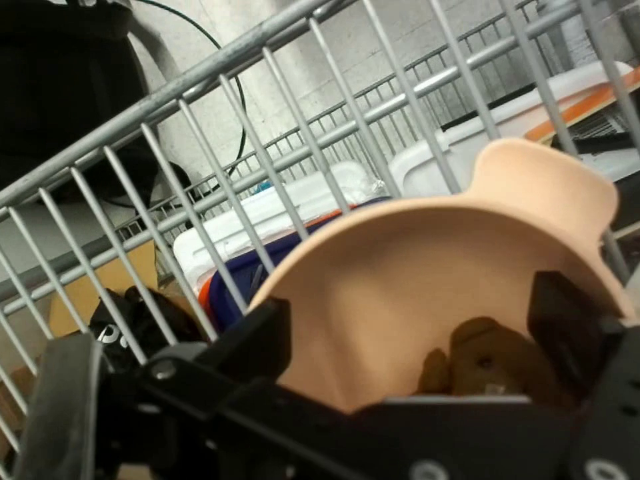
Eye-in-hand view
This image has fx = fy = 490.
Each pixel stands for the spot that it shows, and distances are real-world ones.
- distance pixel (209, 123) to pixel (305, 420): 91.2cm
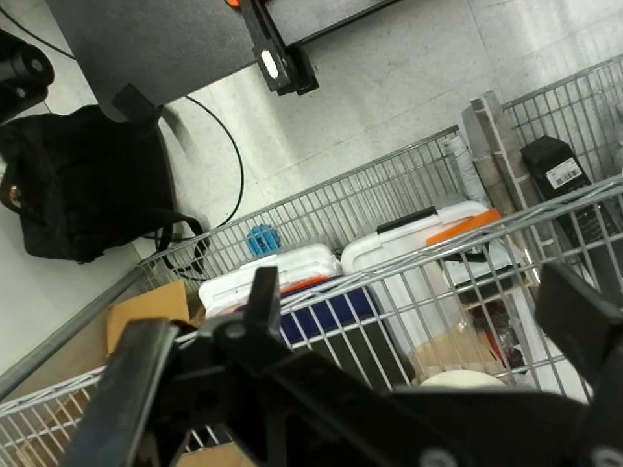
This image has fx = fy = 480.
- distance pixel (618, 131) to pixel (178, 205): 100.7cm
